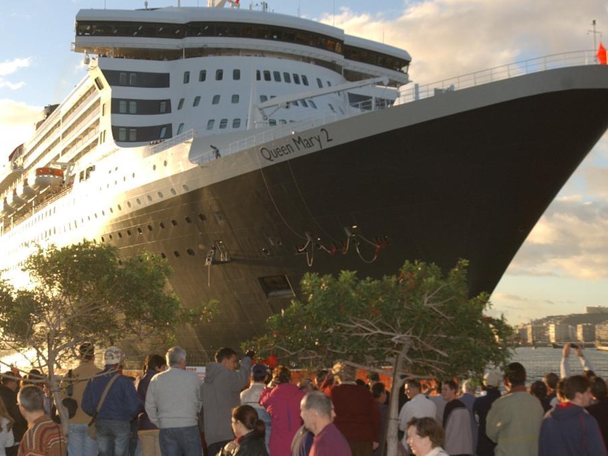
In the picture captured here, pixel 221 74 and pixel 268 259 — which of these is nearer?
pixel 268 259

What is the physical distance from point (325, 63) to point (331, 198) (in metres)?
16.7

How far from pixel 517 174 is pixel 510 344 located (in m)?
9.16

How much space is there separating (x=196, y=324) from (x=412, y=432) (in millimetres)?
22908

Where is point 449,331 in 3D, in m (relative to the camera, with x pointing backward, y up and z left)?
(-11.29, -1.31, -1.84)

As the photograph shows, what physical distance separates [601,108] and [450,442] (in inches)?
473

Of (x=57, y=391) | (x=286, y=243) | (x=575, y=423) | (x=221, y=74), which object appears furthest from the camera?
(x=221, y=74)

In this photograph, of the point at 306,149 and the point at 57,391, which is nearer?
the point at 57,391

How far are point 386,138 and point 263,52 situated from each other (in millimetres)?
15734

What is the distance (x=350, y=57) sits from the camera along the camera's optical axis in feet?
128

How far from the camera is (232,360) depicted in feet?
33.5

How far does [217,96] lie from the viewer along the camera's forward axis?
3318cm

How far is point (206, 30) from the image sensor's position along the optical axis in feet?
115

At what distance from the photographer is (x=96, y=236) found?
3310 centimetres

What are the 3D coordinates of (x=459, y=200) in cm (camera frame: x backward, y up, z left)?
(-2058, 64, -357)

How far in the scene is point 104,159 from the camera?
33.9m

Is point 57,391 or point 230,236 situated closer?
point 57,391

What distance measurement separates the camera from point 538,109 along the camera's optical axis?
63.6 ft

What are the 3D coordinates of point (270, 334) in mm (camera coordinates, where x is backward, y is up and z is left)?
(-12522, -1508, 473)

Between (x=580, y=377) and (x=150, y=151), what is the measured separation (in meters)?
23.4

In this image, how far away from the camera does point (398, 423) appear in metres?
11.4

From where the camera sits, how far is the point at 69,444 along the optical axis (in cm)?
1044

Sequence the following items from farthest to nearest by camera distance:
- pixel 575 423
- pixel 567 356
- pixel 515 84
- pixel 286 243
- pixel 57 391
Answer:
pixel 286 243 > pixel 515 84 > pixel 57 391 > pixel 567 356 > pixel 575 423
